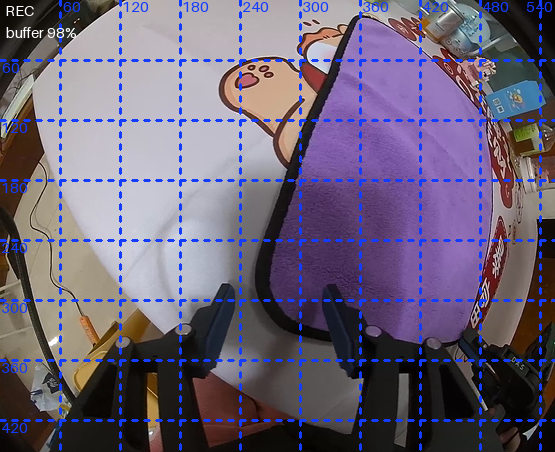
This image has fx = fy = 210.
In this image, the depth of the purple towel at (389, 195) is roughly 142 mm.
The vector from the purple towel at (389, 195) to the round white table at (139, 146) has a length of 181 mm.
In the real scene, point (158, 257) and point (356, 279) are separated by 131 mm, point to point.
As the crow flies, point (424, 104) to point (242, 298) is 255 mm.
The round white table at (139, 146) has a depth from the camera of 113 mm.
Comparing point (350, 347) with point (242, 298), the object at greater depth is point (242, 298).
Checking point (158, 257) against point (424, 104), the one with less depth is point (158, 257).
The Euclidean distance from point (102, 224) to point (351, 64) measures 239 mm.
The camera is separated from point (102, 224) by 109 mm.
